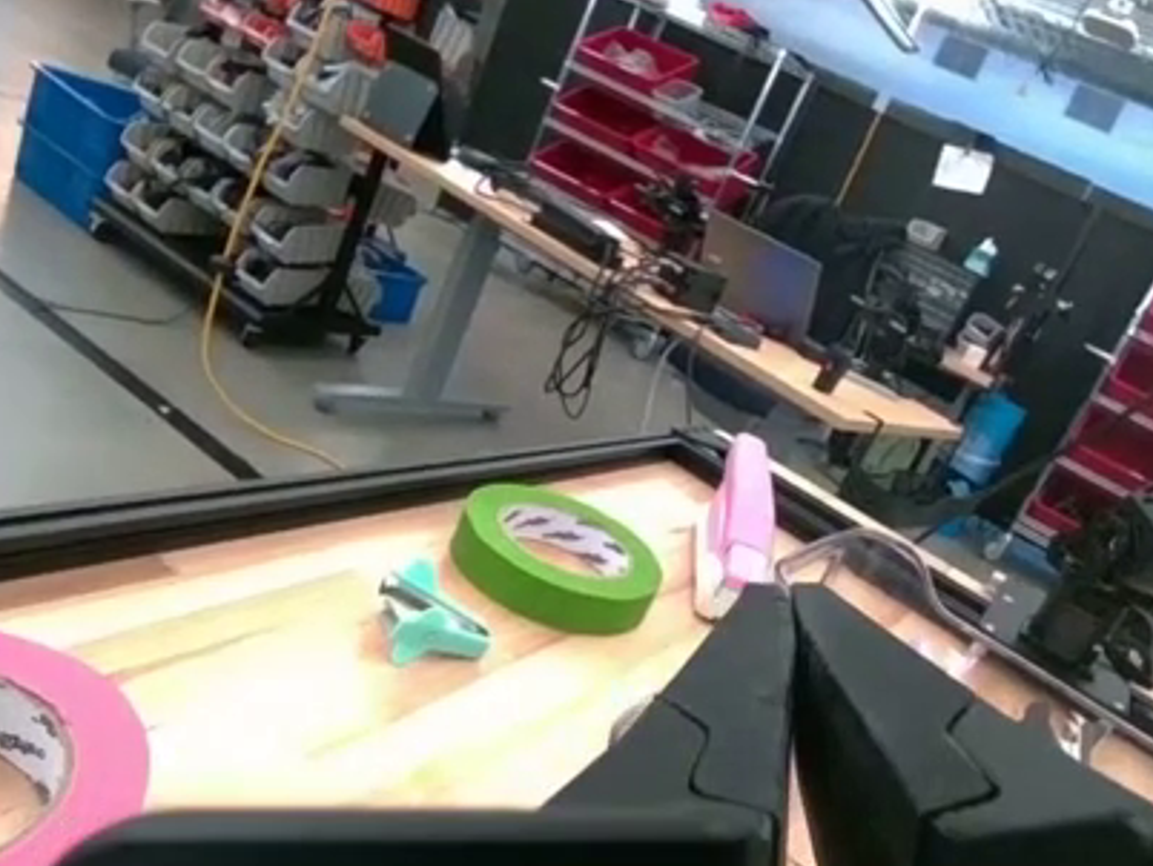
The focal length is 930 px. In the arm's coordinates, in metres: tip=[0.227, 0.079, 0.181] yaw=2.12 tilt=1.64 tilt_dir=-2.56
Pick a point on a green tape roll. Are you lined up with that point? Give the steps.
Green tape roll: pixel (583, 603)
Going straight down, the gripper lands: below the image
Gap right in the image ≈ -0.005 m
Gap up in the image ≈ 0.355 m
Image right, in the arm's axes = (cos(yaw), sin(yaw)) = (cos(2.12), sin(2.12)) = (-0.522, 0.853)
Image up, in the arm's axes = (-sin(yaw), cos(yaw)) = (-0.853, -0.522)
Move = gap right × image right + gap up × image up = -0.005 × (-0.522, 0.853) + 0.355 × (-0.853, -0.522) = (-0.300, -0.190) m
New position = tip + move = (0.227, 0.079) + (-0.300, -0.190) = (-0.073, -0.111) m
Length of the move = √((-0.300)² + (-0.190)²) = 0.355 m
Lined up (within 0.02 m)? 0.355 ≥ 0.02, so no
